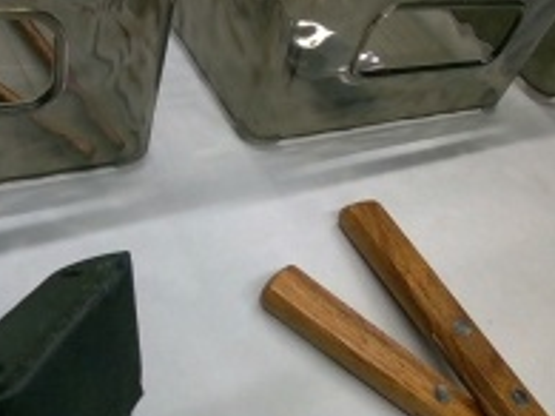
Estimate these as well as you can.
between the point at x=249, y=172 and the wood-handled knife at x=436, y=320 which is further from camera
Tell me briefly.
That's the point at x=249, y=172.
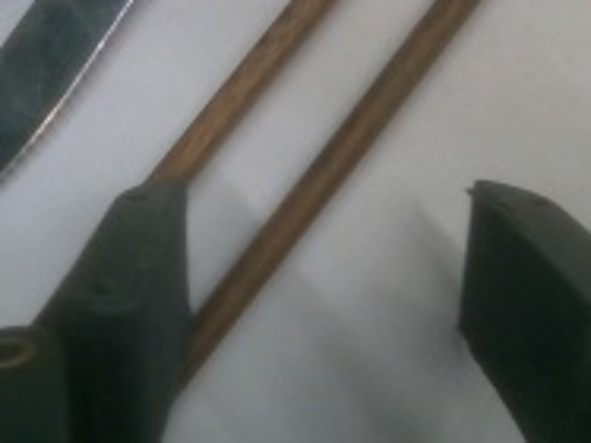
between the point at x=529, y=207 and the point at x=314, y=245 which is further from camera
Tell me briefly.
That's the point at x=314, y=245.
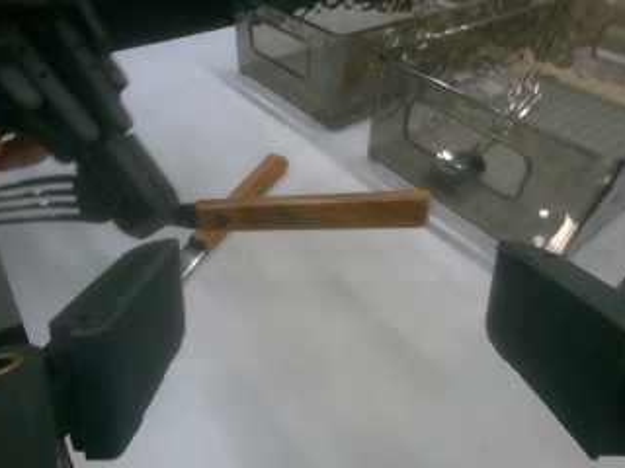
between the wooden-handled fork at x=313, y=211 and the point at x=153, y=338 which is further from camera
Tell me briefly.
That's the wooden-handled fork at x=313, y=211.
